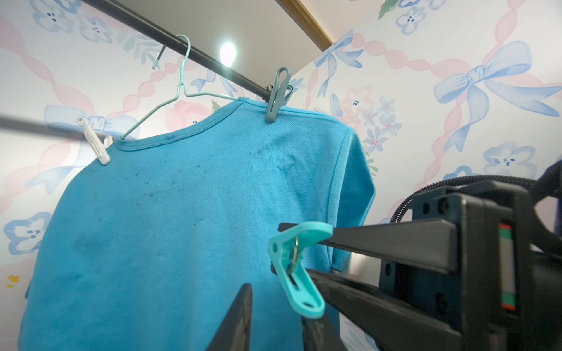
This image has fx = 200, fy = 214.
If the small teal plastic spring clothespin @ (289, 243) and the white clothespin @ (98, 148) traded places, would the small teal plastic spring clothespin @ (289, 243) end up to the right or left of the white clothespin @ (98, 148)?
left
If you flipped this picture across its horizontal axis, on which side of the small teal plastic spring clothespin @ (289, 243) would the white clothespin @ (98, 148) be: right or left?
left
In a depth image where larger numbers mean farther from the camera, which would have the larger value, the small teal plastic spring clothespin @ (289, 243) or the white clothespin @ (98, 148)?
the white clothespin
